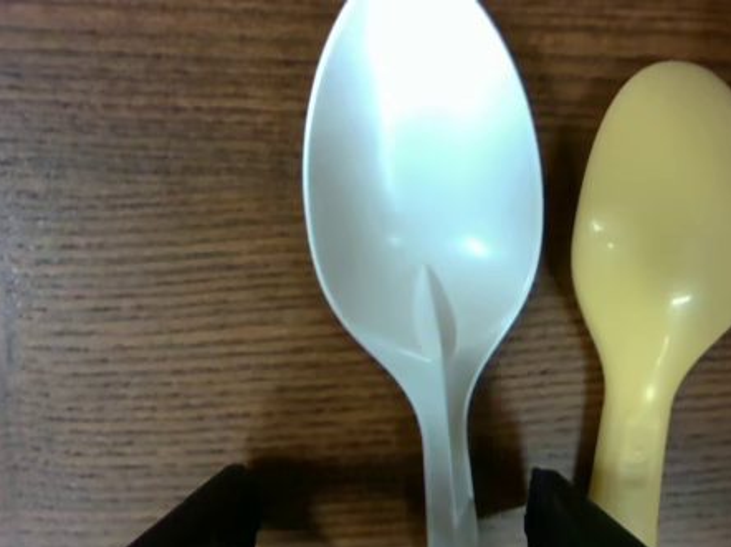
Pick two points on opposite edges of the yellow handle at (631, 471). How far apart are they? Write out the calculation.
Actual size ≈ 1.2 cm
Opposite edges: (594, 468), (661, 475)
Size in the image = sqrt((661 - 594)^2 + (475 - 468)^2) = 67 px
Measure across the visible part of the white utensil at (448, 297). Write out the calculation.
Actual size ≈ 3.1 cm
Opposite edges: (328, 297), (525, 297)
Size in the image = 525 - 328 = 197 px
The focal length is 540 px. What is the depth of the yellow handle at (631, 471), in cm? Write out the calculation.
Depth = focal length * actual size / size in the image = 540 * 1.2 / 67 = 9.7 cm
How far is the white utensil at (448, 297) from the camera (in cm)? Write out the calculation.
Depth = focal length * actual size / size in the image = 540 * 3.1 / 197 = 8.5 cm
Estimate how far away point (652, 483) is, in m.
0.10
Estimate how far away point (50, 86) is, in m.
0.09
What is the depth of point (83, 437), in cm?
9.4
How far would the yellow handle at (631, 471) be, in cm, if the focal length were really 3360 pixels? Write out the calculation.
Depth = focal length * actual size / size in the image = 3360 * 1.2 / 67 = 60.2 cm
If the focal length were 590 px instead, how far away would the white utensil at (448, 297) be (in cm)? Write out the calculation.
Depth = focal length * actual size / size in the image = 590 * 3.1 / 197 = 9.3 cm
